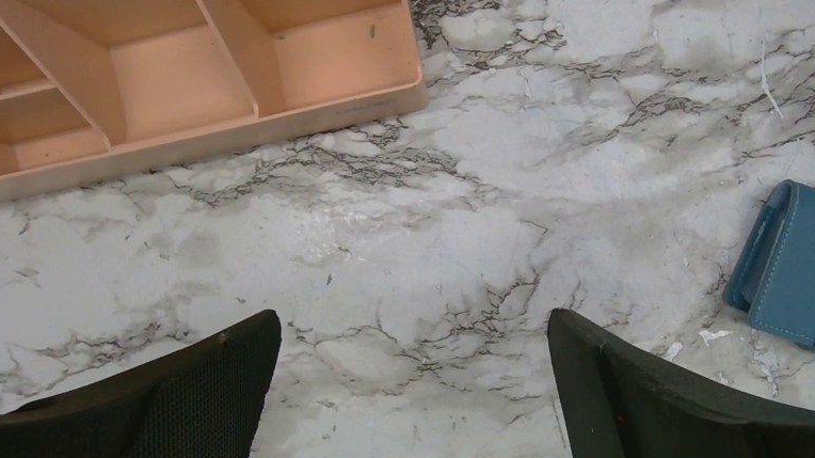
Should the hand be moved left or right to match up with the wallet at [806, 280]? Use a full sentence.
With the gripper as reference, the wallet at [806, 280] sits to the right.
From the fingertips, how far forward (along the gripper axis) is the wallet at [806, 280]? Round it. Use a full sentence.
In the gripper's forward direction, the gap from the tips to the wallet at [806, 280] measures 6 centimetres.
